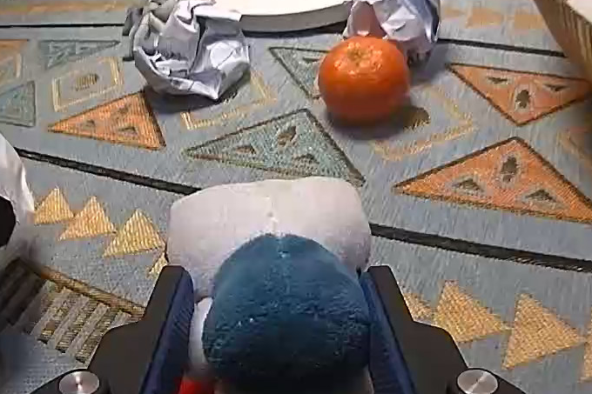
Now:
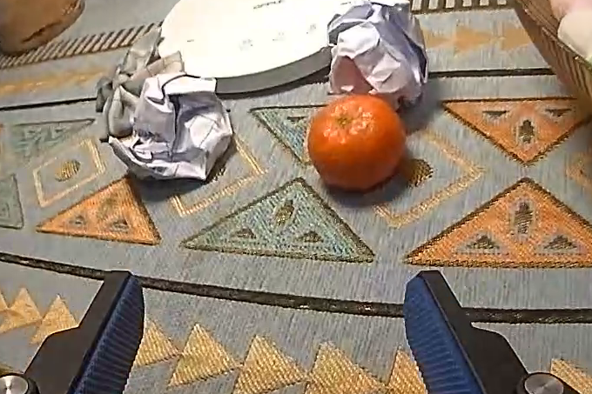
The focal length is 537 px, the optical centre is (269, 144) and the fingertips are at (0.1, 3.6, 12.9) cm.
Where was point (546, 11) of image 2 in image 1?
out of view
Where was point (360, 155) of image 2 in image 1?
[365, 87]
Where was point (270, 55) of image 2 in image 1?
[295, 2]
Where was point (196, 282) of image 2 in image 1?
[192, 185]
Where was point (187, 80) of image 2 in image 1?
[215, 8]
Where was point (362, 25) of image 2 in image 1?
out of view
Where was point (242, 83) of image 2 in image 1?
[265, 22]
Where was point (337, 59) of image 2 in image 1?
[357, 4]
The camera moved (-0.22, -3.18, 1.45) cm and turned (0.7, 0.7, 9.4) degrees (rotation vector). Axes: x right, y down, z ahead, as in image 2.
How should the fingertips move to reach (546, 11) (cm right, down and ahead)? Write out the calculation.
In image 1: out of view, so can't triangulate
Depth by eye ≈ 21.1 cm
Right of the camera ≈ 12.3 cm
Down from the camera ≈ -5.9 cm
Offset = (right, down, depth) − fingertips = (12.3, -5.9, 21.1) − (0.1, 3.6, 12.9) = (12.2, -9.5, 8.2) cm
Is that point where the fingertips would close? no
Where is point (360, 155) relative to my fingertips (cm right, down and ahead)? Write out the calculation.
In image 1: (365, 87)
Lens distortion: small
Corrected for the turn = (365, 87) rotated by (-0.7, -0.7, -9.4) degrees = (348, 79)
Parallax in y = 79 − 155 = -76 px
Pixels from centre = 79 − 144 = -65 px
Depth = (focal length × move down − pixels from centre × move ahead) ÷ parallax = (537 × (-3.18) − (-65) × 1.45) ÷ (-76) = (-1707.66 − (-94.25)) ÷ (-76) = -1613.41 ÷ (-76) = 21.2 cm
Right of the camera = (x − centre x) × depth ÷ focal length = (360 − 269) × 21.2 ÷ 537 = 3.6 cm
Down from the camera = (y − centre y) × depth ÷ focal length = (155 − 144) × 21.2 ÷ 537 = 0.4 cm
Offset = (right, down, depth) − fingertips = (3.6, 0.4, 21.2) − (0.1, 3.6, 12.9) = (3.5, -3.2, 8.3) cm
Is that point where the fingertips would close? no
